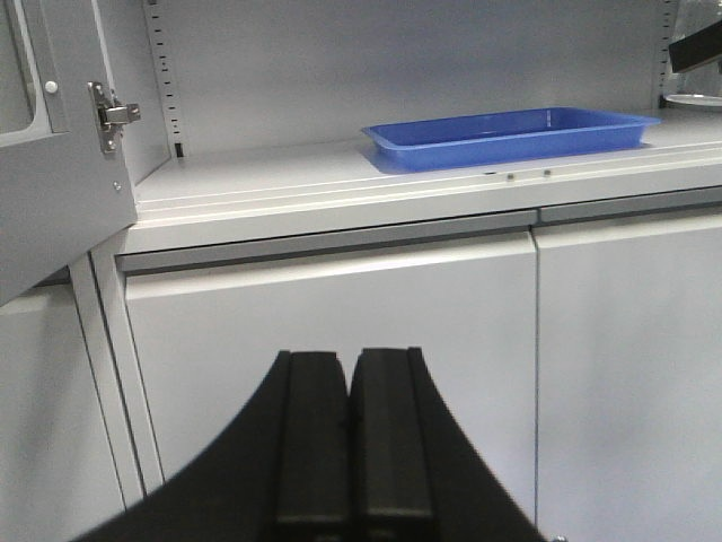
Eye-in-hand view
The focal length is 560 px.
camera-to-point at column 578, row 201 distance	23.3 in
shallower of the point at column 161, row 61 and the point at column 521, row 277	the point at column 521, row 277
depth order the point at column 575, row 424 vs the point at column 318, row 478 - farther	the point at column 575, row 424
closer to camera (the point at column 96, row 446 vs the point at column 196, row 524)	the point at column 196, row 524
